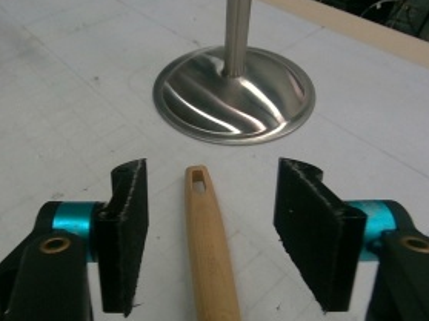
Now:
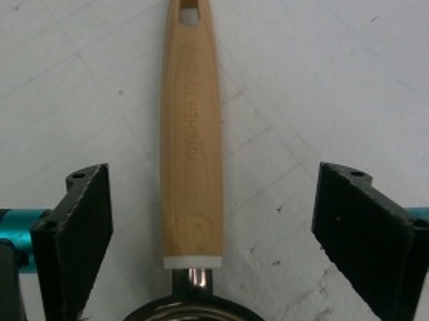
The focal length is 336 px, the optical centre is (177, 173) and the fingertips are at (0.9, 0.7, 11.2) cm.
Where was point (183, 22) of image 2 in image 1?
[196, 190]
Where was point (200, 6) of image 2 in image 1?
[205, 179]
